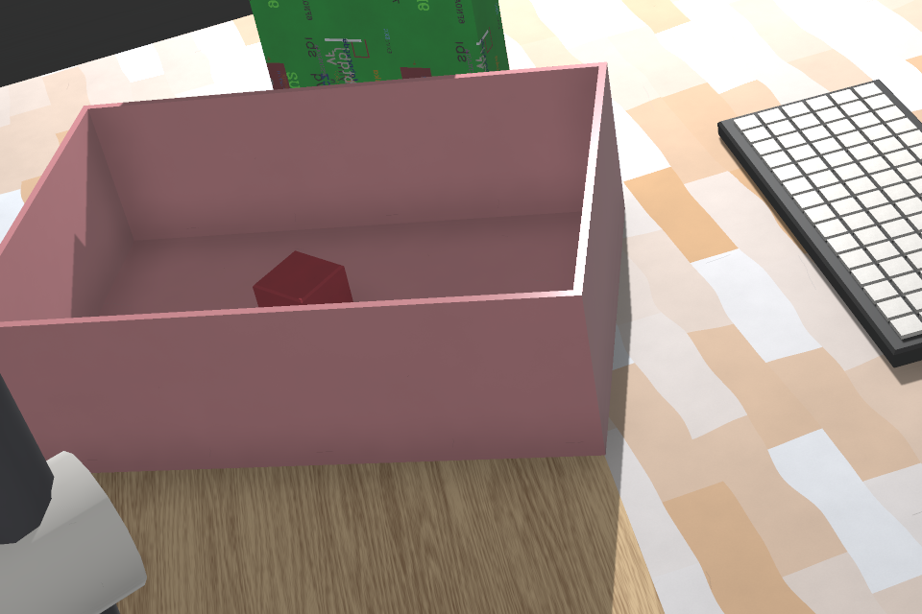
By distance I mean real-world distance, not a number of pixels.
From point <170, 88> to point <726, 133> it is 516 millimetres.
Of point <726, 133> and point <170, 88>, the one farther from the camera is point <170, 88>.
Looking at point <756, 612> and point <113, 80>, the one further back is point <113, 80>.
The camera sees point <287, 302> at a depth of 1047 millimetres.
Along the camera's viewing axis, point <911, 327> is 964 millimetres out.
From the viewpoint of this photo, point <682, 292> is 1057 millimetres away.
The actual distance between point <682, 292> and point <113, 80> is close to 636 millimetres.
